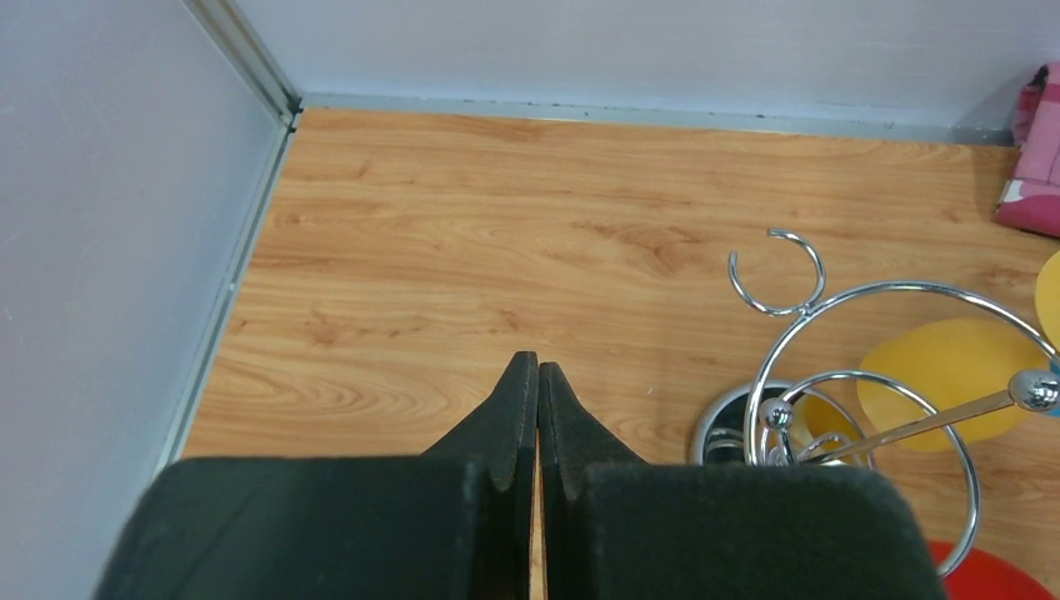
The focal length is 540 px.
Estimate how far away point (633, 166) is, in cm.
57.2
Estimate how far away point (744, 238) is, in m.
0.53
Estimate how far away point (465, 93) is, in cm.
63.1
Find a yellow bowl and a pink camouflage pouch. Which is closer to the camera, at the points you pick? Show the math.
Yellow bowl: pixel (955, 356), depth ~ 33.7 cm
Pink camouflage pouch: pixel (1028, 209), depth ~ 48.6 cm
Compare the depths: 33.7 < 48.6
Closer: yellow bowl
